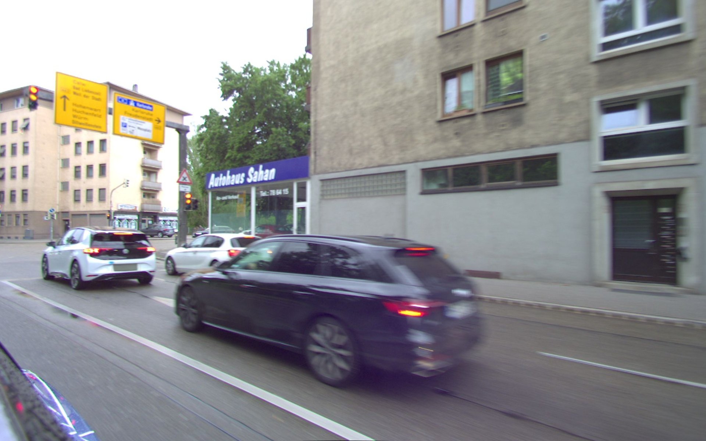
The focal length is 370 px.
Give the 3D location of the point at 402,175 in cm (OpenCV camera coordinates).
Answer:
(196, -151, 1305)

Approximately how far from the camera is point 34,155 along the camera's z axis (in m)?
44.3

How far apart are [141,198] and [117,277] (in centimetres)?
4356

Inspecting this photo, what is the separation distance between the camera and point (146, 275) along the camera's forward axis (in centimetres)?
940

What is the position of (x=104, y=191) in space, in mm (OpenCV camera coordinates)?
(-28810, -3177, 43523)

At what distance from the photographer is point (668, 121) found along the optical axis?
866cm

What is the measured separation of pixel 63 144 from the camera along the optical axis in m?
46.7

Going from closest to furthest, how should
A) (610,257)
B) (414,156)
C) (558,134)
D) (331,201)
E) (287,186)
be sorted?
(610,257) → (558,134) → (414,156) → (331,201) → (287,186)

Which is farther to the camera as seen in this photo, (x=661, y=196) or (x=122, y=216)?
(x=122, y=216)

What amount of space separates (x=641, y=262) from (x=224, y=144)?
2577 centimetres

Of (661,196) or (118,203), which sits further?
(118,203)

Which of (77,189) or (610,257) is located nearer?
(610,257)

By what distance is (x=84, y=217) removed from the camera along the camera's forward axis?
45020 mm

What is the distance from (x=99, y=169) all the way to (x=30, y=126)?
1040cm

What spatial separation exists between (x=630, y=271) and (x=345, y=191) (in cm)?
941

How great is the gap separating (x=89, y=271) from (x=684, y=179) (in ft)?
45.2

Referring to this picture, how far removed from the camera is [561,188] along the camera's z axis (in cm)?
984

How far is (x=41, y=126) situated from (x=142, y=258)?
49.2 m

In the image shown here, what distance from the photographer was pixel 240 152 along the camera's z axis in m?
26.8

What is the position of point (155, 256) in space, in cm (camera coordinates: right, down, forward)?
(-516, 96, 985)

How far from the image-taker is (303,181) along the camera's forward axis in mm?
16147

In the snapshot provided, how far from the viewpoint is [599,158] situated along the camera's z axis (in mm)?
9284

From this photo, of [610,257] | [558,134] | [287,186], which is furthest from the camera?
[287,186]
